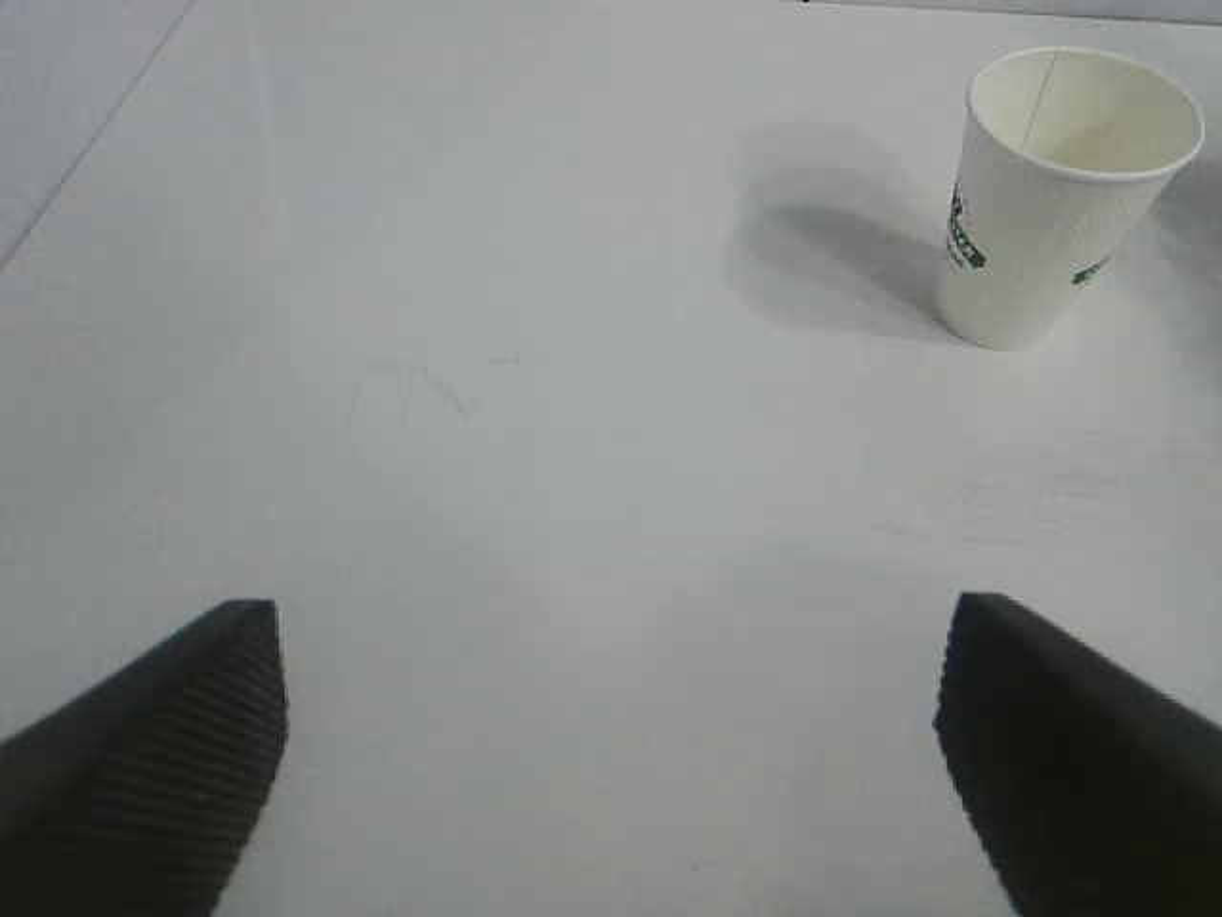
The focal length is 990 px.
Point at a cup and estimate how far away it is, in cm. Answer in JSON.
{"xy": [1075, 134], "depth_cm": 44.6}
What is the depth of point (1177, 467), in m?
0.439
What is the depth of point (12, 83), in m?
0.542
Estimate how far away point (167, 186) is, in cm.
56.1
